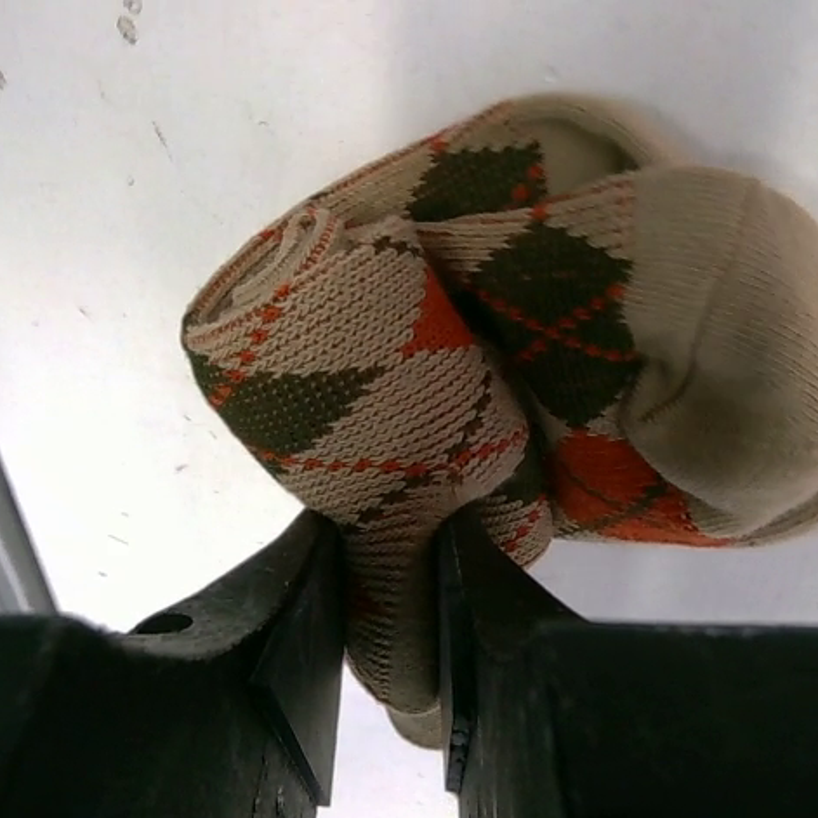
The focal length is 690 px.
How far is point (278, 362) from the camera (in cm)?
10.0
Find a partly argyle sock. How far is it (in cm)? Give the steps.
Location: (567, 329)
Edge pixels: (309, 505), (810, 220)
Apparent size = sqrt((810 - 309)^2 + (505 - 220)^2) = 576 px
Real size ≈ 8.7 cm
Depth = focal length * real size / apparent size = 690 * 8.7 / 576 = 10.4 cm
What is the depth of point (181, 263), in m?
0.16
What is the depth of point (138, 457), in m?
0.20
